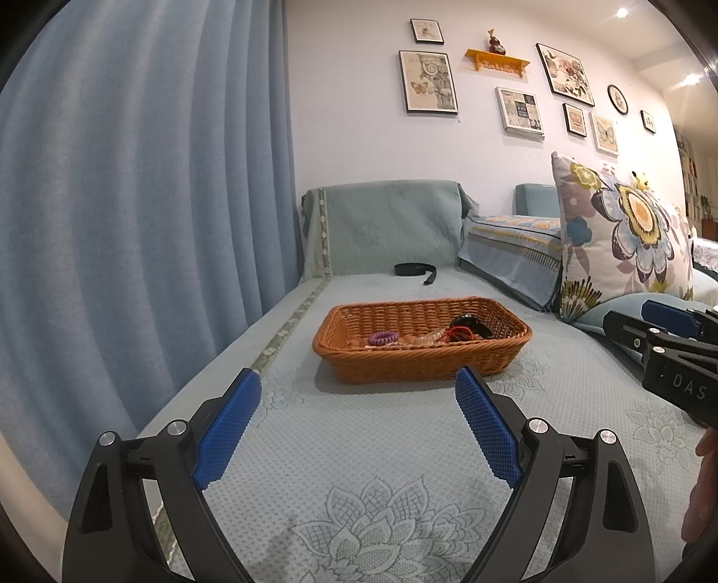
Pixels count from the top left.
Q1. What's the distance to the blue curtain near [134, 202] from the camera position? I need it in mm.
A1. 351 millimeters

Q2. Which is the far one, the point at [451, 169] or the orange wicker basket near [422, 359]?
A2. the point at [451, 169]

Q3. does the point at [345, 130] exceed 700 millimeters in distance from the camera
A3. yep

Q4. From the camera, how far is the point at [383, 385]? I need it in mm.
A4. 351 millimeters

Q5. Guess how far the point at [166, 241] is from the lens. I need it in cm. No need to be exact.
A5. 45 centimeters

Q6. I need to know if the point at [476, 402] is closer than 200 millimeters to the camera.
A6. yep

